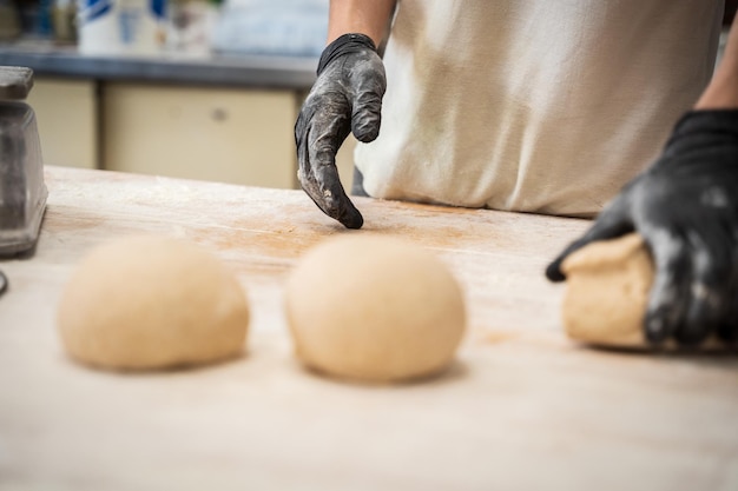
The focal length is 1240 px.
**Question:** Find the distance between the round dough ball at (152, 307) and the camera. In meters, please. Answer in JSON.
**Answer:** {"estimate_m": 0.861}

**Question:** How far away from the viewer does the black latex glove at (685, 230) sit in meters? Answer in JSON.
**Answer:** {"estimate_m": 0.907}

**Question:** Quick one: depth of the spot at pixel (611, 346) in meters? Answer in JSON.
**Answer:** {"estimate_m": 0.937}

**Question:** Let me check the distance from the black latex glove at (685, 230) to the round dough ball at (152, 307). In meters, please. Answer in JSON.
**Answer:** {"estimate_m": 0.389}

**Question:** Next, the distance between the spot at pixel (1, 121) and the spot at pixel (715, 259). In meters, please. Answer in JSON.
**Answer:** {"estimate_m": 0.604}

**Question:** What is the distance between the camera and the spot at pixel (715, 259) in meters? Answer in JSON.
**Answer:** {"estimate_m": 0.888}

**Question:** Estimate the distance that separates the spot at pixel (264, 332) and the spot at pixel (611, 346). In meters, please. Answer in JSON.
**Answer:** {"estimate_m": 0.264}

